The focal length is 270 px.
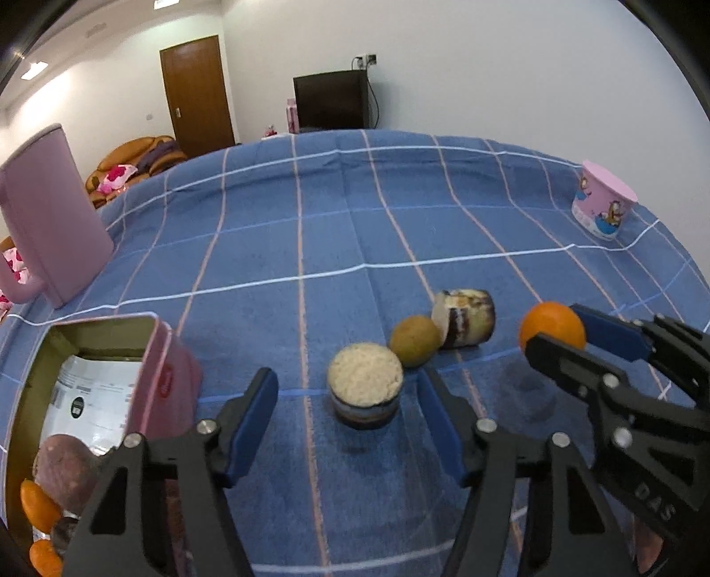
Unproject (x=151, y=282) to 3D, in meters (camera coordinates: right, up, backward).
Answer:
(-0.185, 0.020, -0.207)

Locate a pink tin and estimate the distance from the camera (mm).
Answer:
[173,377], 114 mm

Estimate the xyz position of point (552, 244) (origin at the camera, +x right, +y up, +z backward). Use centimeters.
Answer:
(21.7, 6.2, -22.2)

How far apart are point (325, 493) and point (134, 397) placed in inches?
3.69

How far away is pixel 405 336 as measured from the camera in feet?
0.448

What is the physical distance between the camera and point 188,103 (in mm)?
2561

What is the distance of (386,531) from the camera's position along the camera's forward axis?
0.281 ft

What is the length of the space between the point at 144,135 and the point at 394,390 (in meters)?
4.350

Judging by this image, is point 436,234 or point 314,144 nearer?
point 436,234

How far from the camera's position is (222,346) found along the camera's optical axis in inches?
6.25

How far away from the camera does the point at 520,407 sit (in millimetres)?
120

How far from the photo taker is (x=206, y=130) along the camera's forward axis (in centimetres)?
301.2

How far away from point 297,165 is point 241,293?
17.8 centimetres

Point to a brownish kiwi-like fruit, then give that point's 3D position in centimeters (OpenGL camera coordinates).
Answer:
[415,340], at (3.5, -1.9, -13.5)

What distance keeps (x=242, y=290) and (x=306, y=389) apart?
0.096 metres

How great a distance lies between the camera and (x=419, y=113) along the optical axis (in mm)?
1110

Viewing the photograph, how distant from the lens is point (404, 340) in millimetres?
136

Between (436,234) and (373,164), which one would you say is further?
(373,164)

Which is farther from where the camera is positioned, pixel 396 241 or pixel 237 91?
pixel 237 91
